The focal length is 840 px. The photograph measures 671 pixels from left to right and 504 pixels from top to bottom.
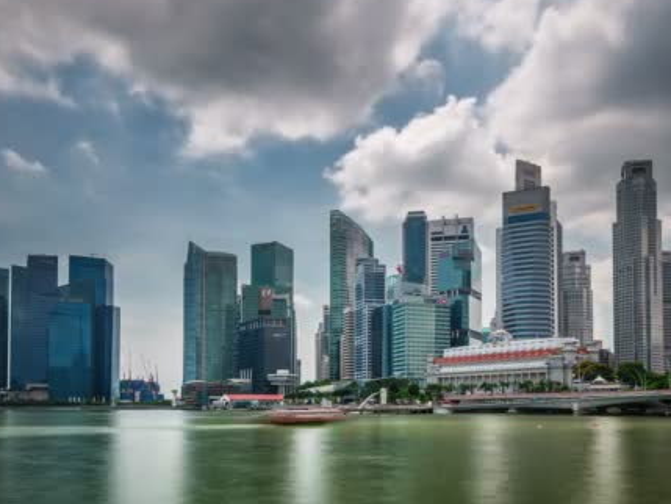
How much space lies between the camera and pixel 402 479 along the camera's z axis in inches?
2794

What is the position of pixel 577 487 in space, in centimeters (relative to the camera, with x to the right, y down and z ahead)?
(1866, 1811, 6428)

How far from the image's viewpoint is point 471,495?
200 ft

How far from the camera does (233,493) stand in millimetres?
64218

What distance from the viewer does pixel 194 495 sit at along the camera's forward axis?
210 ft

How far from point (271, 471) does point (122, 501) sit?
19973 mm

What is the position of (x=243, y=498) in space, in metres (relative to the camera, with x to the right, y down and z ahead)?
(-6.69, 17.89, 61.37)

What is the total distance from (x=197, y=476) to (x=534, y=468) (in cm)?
3092

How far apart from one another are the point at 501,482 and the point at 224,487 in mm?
22285

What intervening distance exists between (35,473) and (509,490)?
1769 inches

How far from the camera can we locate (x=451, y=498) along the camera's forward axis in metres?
59.7

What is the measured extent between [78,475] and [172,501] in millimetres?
21289

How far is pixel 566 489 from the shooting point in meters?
63.5

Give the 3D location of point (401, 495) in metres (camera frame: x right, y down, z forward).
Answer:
(4.81, 17.76, 61.37)

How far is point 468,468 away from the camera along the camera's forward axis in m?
79.0

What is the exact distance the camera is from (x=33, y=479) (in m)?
74.9

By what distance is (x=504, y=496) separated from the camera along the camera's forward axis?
196ft

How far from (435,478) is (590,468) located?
1594cm
